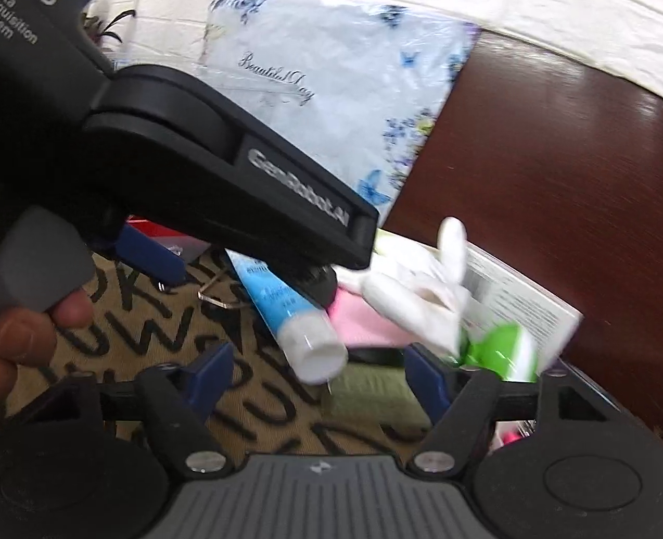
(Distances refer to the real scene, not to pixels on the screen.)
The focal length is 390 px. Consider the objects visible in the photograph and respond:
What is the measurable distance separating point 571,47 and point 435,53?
13.3cm

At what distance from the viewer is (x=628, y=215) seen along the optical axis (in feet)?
0.740

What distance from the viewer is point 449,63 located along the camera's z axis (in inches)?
12.33

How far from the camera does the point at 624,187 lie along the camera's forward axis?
22.5 centimetres

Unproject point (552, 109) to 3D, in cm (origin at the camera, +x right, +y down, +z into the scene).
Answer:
(17.8, -12.7, 25.6)

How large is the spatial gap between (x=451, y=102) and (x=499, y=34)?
0.303 ft

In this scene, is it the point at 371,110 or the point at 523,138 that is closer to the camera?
the point at 523,138

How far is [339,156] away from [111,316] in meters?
0.290

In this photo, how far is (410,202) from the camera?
1.186 feet

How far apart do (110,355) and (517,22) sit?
1.390 feet

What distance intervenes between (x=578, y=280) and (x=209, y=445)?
0.292 m

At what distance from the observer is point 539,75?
0.866 ft

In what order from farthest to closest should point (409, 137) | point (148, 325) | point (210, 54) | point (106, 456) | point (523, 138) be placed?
1. point (210, 54)
2. point (409, 137)
3. point (523, 138)
4. point (148, 325)
5. point (106, 456)

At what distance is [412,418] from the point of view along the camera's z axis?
0.216 m

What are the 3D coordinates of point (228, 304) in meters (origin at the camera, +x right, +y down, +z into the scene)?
(-0.073, 0.025, 0.267)

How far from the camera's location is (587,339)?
0.256 m

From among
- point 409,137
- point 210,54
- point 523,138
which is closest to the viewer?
point 523,138

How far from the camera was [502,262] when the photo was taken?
30.4cm

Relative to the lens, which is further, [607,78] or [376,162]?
[376,162]

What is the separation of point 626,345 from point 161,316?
1.113 ft

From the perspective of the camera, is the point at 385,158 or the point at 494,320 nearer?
the point at 494,320

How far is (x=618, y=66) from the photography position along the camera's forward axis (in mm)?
230

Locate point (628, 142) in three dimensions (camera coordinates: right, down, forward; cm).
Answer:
(22.3, -9.3, 21.7)
